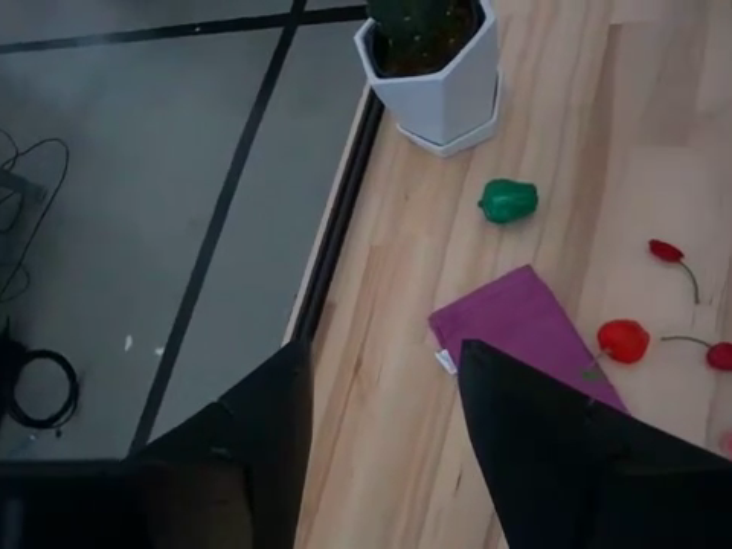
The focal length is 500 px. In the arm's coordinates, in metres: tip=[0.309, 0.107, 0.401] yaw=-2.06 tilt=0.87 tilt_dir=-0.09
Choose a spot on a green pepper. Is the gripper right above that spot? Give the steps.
Green pepper: at (510, 197)
Spot straight below the gripper: (543, 469)
Error right in the image ≈ 0.014 m, ignoring height (the point only appears left of the landing spot because of the viewpoint)
Error up in the image ≈ 0.252 m
Image right, in the arm's axes = (cos(yaw), sin(yaw)) = (cos(-2.06), sin(-2.06)) = (-0.470, -0.883)
Image up, in the arm's axes = (-sin(yaw), cos(yaw)) = (0.883, -0.470)
Move = error right * image right + error up * image up = 0.014 * (-0.470, -0.883) + 0.252 * (0.883, -0.470) = (0.216, -0.131) m
Target = tip + move = (0.309, 0.107) + (0.216, -0.131) = (0.525, -0.024) m
Distance to move = sqrt(0.216^2 + (-0.131)^2) = 0.253 m
Lined up (within 0.02 m)? 0.253 >= 0.02, so no
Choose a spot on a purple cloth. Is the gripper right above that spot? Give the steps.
Purple cloth: at (510, 314)
Spot straight below the gripper: (543, 469)
Error right in the image ≈ -0.006 m
Error up in the image ≈ 0.144 m
Image right, in the arm's axes = (cos(yaw), sin(yaw)) = (cos(-2.06), sin(-2.06)) = (-0.470, -0.883)
Image up, in the arm's axes = (-sin(yaw), cos(yaw)) = (0.883, -0.470)
Move = error right * image right + error up * image up = -0.006 * (-0.470, -0.883) + 0.144 * (0.883, -0.470) = (0.130, -0.062) m
Target = tip + move = (0.309, 0.107) + (0.130, -0.062) = (0.439, 0.045) m
Distance to move = sqrt(0.130^2 + (-0.062)^2) = 0.144 m
Lined up (within 0.02 m)? 0.144 >= 0.02, so no
